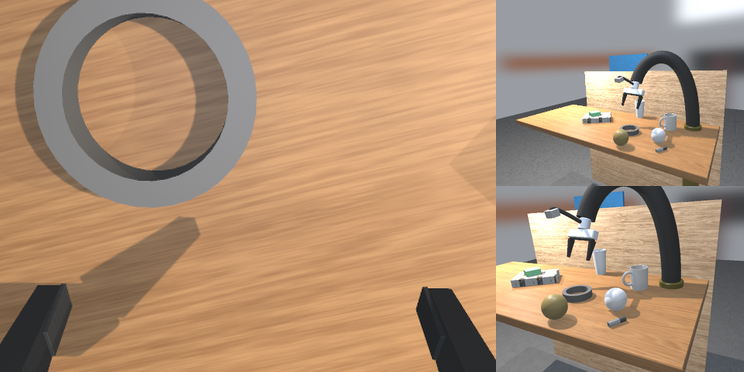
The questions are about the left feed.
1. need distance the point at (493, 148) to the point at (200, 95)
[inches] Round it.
6 in
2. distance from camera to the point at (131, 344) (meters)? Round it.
0.29 m
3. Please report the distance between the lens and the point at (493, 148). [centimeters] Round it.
27 cm
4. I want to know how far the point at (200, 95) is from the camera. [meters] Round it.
0.26 m
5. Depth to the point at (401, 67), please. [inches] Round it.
10 in
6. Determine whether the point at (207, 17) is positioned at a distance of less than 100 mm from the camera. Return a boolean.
false
